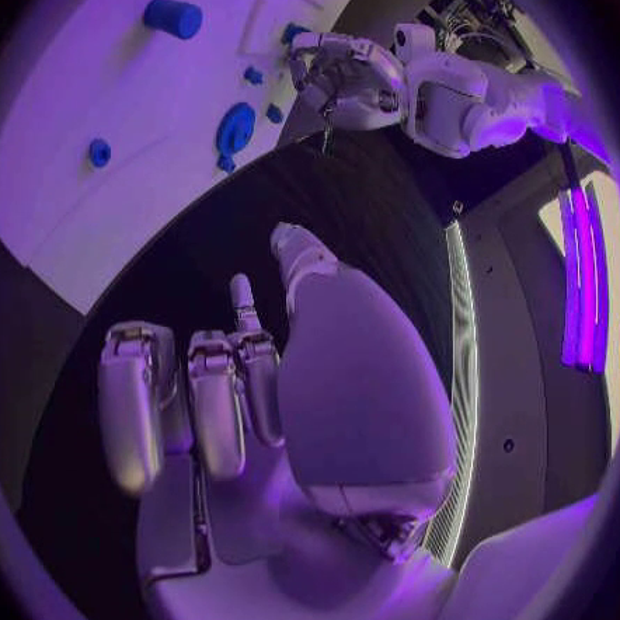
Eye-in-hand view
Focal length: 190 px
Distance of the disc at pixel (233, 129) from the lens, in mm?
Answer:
172
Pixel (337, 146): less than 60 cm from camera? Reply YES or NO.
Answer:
NO
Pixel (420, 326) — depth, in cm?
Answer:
113.1
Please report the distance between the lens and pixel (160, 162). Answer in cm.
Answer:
12.1
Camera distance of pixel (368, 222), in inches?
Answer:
44.0
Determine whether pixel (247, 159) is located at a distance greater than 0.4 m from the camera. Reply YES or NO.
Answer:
NO
